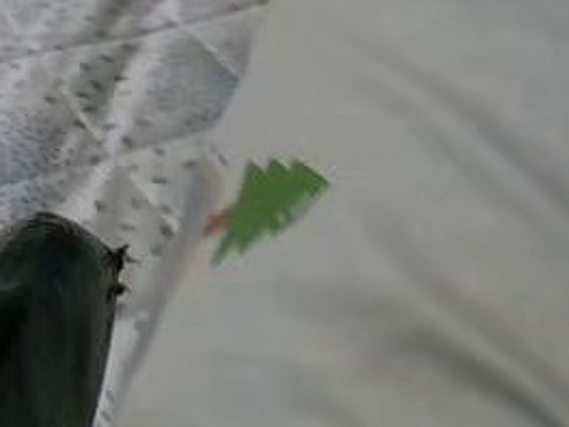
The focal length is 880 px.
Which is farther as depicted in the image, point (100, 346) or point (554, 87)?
point (554, 87)

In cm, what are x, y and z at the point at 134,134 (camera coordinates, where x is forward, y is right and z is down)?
(47.6, -7.9, -4.1)

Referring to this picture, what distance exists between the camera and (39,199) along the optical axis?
1.428 feet

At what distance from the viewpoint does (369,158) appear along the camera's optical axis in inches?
9.84

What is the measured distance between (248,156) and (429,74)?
69mm

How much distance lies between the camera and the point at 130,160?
1.512 feet

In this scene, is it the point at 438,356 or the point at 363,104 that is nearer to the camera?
the point at 438,356

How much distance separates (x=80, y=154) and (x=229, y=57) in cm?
12.1

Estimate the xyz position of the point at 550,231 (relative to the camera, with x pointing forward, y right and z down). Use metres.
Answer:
(0.208, 0.064, 0.005)

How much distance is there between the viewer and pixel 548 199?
21.4 centimetres

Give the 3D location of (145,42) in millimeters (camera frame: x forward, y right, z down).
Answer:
(540, -83, -103)

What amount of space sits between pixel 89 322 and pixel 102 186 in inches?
14.10

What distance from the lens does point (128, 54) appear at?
1.737 ft

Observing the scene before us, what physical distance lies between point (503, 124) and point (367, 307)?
6.3 centimetres

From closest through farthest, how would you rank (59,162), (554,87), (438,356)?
(438,356) → (554,87) → (59,162)

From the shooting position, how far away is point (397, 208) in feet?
0.758

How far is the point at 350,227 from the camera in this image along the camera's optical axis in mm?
236

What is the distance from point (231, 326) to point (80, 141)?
253mm

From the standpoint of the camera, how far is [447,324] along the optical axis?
0.203m

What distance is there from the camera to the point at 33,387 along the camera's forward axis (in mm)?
78

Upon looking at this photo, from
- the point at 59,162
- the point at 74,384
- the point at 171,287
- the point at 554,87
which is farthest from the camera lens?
the point at 59,162

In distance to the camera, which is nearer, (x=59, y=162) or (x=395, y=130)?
(x=395, y=130)

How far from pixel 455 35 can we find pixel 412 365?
0.111m
